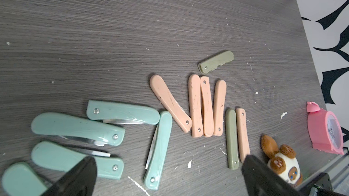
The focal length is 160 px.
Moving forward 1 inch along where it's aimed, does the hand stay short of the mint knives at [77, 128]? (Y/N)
Y
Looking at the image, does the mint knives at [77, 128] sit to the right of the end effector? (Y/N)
N
